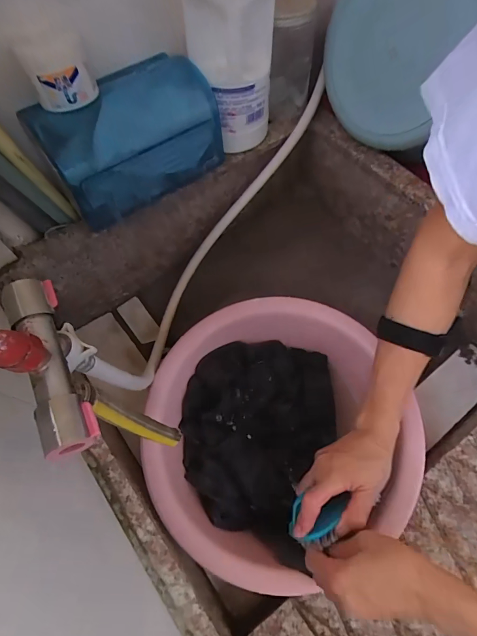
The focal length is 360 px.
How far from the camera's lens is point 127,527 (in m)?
0.34

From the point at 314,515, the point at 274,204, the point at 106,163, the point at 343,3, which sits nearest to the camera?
the point at 314,515

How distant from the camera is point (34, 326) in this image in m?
0.23

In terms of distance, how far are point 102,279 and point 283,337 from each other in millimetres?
307

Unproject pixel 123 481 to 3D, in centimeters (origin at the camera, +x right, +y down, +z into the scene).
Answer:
(-11.6, 16.4, 36.5)

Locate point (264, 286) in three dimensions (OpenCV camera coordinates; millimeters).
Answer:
(51, -61, 704)

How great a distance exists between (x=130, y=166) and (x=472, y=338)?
1.964 feet

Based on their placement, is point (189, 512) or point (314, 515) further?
point (189, 512)

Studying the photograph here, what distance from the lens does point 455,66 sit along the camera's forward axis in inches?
10.99

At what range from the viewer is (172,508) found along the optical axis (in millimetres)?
446

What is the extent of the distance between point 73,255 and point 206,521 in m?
0.40

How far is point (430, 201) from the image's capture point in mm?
528

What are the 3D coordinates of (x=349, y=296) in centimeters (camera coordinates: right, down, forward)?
(21.1, -4.2, 69.2)

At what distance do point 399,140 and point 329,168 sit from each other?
0.488ft

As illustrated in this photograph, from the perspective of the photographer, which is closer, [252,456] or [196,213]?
[252,456]

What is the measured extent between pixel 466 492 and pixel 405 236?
38.4cm

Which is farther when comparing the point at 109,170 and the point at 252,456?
the point at 252,456

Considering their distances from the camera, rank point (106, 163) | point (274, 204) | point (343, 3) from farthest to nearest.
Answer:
point (274, 204)
point (343, 3)
point (106, 163)

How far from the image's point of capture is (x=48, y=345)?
0.23 meters

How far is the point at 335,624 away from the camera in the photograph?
15.81 inches

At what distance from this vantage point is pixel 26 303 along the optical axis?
24.2 cm

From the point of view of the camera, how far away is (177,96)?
46.0 cm

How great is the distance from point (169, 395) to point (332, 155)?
1.578ft
